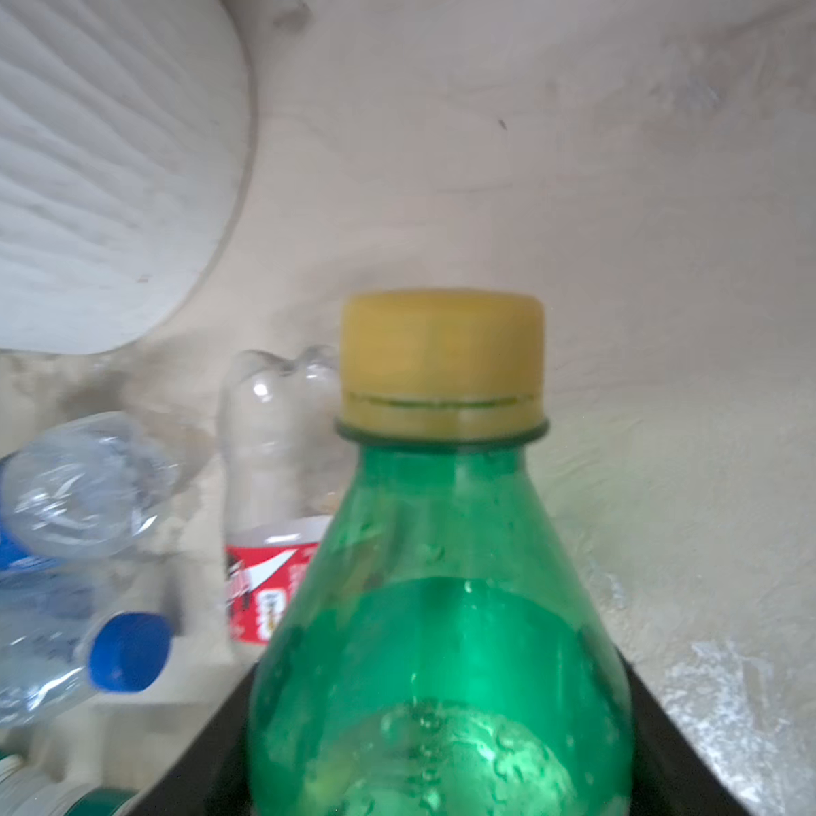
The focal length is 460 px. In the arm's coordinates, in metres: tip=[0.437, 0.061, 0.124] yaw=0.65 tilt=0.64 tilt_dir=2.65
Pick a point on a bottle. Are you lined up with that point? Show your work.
Bottle: pixel (64, 502)
Going straight down, the gripper lands at: (509, 555)
Offset right in the image ~ -0.171 m
Offset up in the image ~ 0.022 m
Image right, in the arm's axes = (cos(yaw), sin(yaw)) = (cos(0.65), sin(0.65)) = (0.796, 0.605)
Image up, in the arm's axes = (-sin(yaw), cos(yaw)) = (-0.605, 0.796)
Move = offset right * image right + offset up * image up = -0.171 * (0.796, 0.605) + 0.022 * (-0.605, 0.796) = (-0.149, -0.086) m
New position = tip + move = (0.437, 0.061) + (-0.149, -0.086) = (0.288, -0.025) m
Length of the move = sqrt((-0.149)**2 + (-0.086)**2) = 0.172 m
Lined up (within 0.02 m)? 0.172 >= 0.02, so no
